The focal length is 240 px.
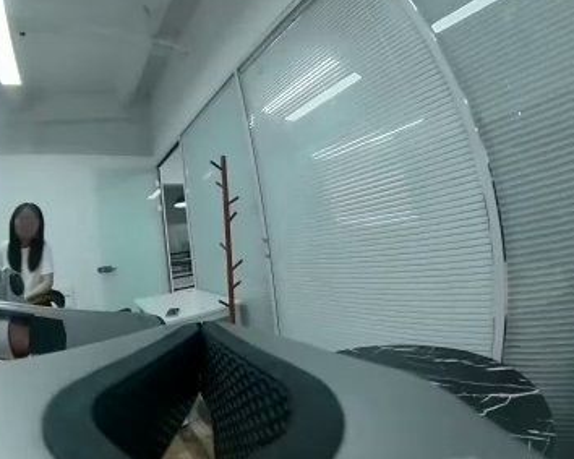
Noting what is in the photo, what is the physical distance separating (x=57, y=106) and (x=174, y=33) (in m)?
1.87

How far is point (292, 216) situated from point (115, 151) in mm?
2697

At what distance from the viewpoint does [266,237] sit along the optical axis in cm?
147.8

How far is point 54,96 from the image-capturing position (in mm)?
1931

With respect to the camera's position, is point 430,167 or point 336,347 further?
point 336,347

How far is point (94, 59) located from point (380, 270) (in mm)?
3283

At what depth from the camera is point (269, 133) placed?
4.533ft

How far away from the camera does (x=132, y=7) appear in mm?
1392

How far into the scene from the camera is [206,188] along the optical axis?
6.335 ft

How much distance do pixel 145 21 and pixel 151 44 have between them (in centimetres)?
26.5

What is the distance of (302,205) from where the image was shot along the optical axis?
4.209 ft

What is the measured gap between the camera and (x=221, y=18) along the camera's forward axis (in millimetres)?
1508

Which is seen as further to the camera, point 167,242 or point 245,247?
point 167,242

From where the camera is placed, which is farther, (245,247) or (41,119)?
(41,119)

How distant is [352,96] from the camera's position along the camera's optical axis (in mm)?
1010

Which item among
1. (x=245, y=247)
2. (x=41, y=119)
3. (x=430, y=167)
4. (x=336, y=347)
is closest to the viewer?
(x=430, y=167)

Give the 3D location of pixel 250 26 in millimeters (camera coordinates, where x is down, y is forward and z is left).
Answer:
(-1344, 1322, 154)

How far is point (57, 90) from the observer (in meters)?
1.87

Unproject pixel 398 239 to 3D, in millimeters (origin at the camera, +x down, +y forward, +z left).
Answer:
(41, 968, -429)

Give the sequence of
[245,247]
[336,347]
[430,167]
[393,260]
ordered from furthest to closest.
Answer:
[245,247] > [336,347] > [393,260] > [430,167]

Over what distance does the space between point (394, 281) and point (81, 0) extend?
2992mm

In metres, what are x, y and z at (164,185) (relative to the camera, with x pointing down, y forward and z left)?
(-0.590, 2.965, 1.630)

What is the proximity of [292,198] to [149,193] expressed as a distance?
2.38m
